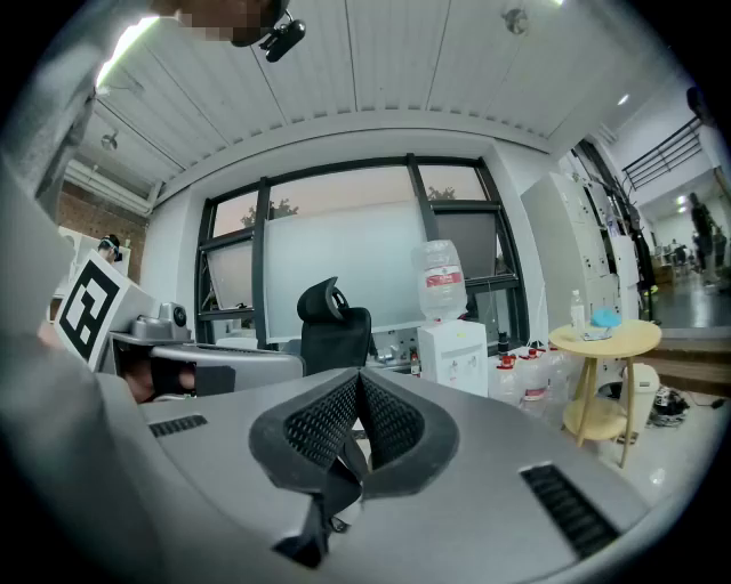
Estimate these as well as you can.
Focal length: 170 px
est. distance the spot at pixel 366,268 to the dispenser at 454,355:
103 cm
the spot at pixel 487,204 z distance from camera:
151 cm
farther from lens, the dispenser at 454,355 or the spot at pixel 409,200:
the spot at pixel 409,200
